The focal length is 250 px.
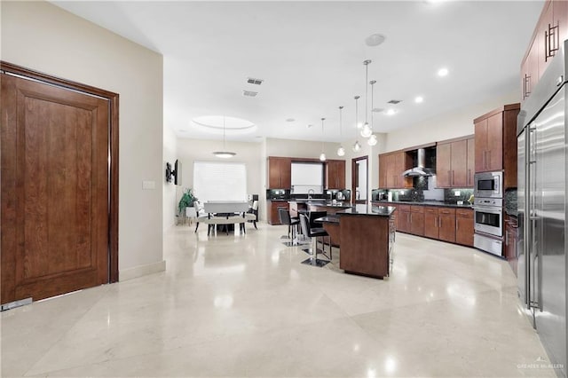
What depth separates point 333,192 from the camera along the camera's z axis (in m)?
9.70

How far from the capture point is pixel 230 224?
6930 mm

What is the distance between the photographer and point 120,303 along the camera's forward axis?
2562 mm

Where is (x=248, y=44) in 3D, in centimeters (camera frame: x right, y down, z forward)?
(-47, -194, 332)

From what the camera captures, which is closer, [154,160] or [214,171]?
[154,160]

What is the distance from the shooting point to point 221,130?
8.36m

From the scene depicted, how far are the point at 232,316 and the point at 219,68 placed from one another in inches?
142

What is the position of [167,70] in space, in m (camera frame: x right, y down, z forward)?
(-1.92, -1.95, 4.06)

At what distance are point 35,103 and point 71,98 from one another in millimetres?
331

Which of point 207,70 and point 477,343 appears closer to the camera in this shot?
point 477,343

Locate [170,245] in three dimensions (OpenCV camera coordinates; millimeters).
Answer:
(-2432, 1211, 5297)

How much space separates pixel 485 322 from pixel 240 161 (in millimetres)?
8682

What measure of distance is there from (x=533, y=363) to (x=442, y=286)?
4.59 ft

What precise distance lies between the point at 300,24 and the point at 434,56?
2071 mm

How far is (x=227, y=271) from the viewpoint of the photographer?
3578mm

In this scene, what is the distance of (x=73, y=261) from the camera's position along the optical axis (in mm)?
2871

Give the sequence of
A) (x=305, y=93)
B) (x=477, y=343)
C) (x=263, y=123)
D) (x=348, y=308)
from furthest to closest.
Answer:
(x=263, y=123) > (x=305, y=93) > (x=348, y=308) > (x=477, y=343)

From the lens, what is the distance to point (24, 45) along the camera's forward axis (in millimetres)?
2480

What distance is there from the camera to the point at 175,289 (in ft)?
9.58

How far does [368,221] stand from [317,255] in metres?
1.55

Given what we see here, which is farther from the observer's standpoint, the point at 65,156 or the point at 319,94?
the point at 319,94

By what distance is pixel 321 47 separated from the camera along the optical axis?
336 cm

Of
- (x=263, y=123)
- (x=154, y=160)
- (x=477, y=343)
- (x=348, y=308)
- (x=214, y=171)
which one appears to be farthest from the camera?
(x=214, y=171)
